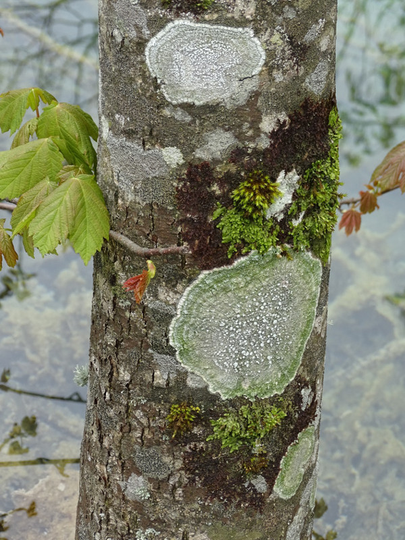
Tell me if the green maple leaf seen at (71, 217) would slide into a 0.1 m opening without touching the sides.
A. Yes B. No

A

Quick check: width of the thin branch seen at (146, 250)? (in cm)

0.6 cm

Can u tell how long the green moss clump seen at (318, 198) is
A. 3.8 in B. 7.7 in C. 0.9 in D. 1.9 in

A

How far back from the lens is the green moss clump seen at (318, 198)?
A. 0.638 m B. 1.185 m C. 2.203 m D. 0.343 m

A

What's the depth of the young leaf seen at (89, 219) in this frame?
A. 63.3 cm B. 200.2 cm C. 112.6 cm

A

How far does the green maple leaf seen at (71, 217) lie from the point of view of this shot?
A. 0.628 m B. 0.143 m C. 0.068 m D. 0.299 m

A

